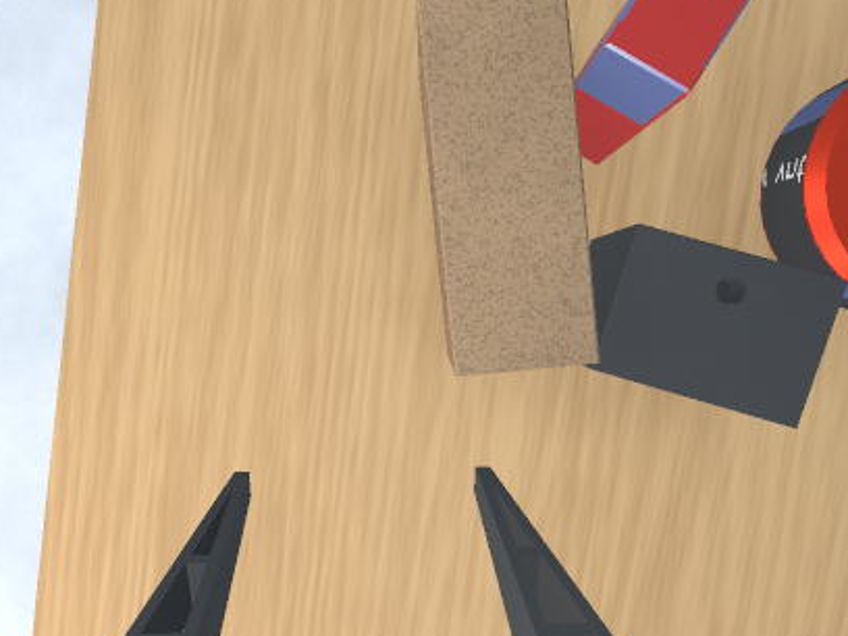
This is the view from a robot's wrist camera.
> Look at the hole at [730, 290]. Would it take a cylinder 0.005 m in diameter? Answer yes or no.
Yes
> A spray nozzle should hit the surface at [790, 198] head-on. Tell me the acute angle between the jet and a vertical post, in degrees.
90
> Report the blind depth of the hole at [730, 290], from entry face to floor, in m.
0.010
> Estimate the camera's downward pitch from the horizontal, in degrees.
88
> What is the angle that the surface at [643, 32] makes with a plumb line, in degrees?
90
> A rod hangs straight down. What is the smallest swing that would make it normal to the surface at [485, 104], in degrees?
0
